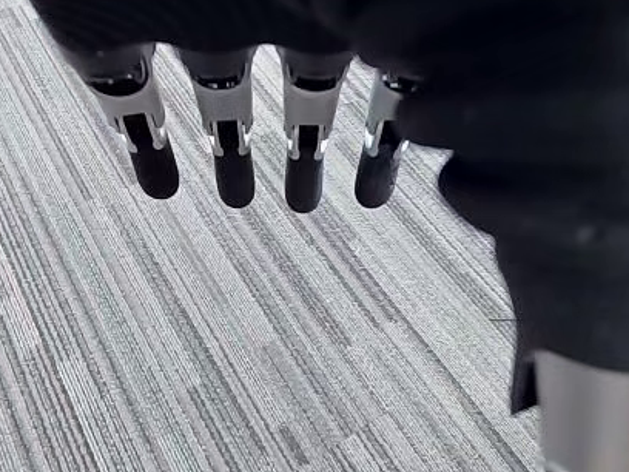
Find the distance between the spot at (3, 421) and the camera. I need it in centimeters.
The depth is 46.1 centimeters.
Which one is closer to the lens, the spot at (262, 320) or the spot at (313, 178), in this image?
That's the spot at (313, 178).
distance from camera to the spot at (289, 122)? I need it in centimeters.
Maybe 15.1 centimeters.
